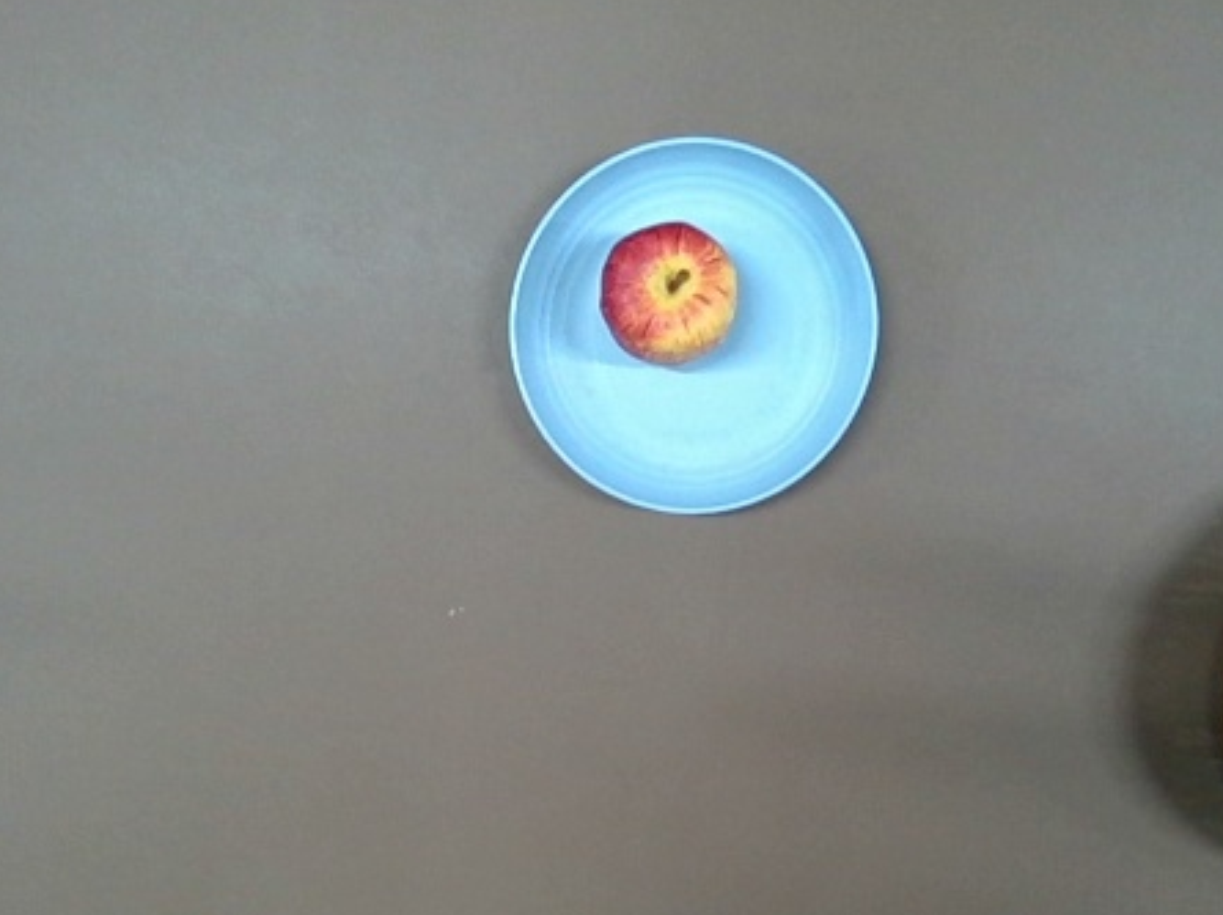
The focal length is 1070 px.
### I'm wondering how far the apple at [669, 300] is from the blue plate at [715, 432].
Estimated: 9.4 centimetres.

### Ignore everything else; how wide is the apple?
Around 6.6 centimetres across.

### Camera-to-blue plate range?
The camera is 60.1 centimetres from the blue plate.

